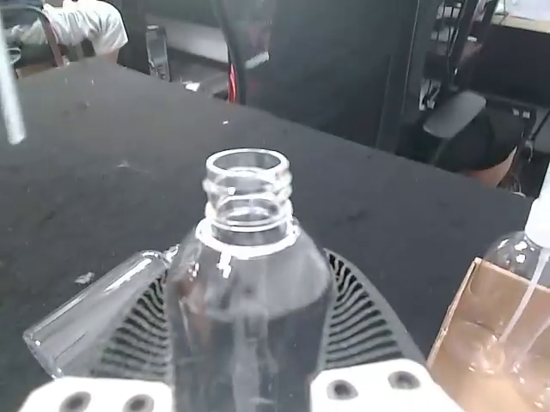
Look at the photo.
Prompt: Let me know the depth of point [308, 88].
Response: 29.1 inches

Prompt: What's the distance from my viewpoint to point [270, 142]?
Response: 18.1 inches

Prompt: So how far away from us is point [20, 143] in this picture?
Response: 17.3 inches

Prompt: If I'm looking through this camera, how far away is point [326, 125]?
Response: 29.6 inches

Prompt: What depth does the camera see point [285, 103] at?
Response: 31.3 inches

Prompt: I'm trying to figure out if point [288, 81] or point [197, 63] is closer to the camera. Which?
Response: point [288, 81]

